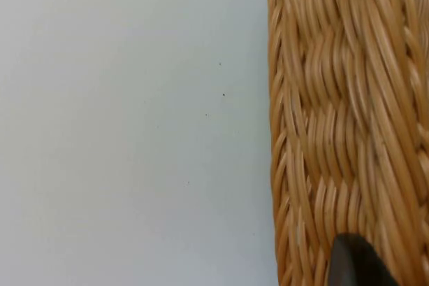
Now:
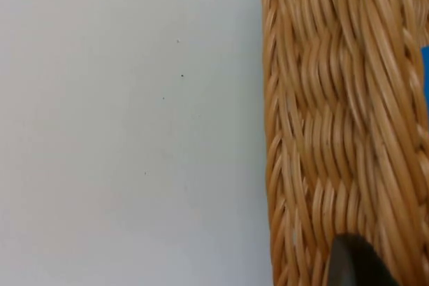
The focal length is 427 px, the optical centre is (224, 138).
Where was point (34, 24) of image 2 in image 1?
[98, 48]
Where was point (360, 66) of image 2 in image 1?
moved
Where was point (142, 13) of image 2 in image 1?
[190, 39]
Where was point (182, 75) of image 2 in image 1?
[224, 94]
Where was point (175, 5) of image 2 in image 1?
[219, 32]
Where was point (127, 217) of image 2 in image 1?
[172, 223]
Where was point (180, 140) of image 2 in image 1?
[221, 154]
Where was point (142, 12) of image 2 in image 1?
[190, 38]
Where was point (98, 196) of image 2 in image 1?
[147, 202]
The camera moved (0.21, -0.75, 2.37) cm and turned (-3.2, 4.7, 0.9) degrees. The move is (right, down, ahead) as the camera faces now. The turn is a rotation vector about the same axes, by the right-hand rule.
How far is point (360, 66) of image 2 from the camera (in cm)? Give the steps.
Same point in image 1: it moved, so can't triangulate
Depth by eye: about 11.8 cm
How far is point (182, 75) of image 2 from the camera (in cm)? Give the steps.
Same point in image 1: (224, 94)
Lens distortion: small
Without the rotation = (224, 94) rotated by (3.2, -4.7, -0.9) degrees = (188, 70)
Parallax in x = 188 - 182 = 6 px, too small to triangulate
Depth by eye: about 30.1 cm
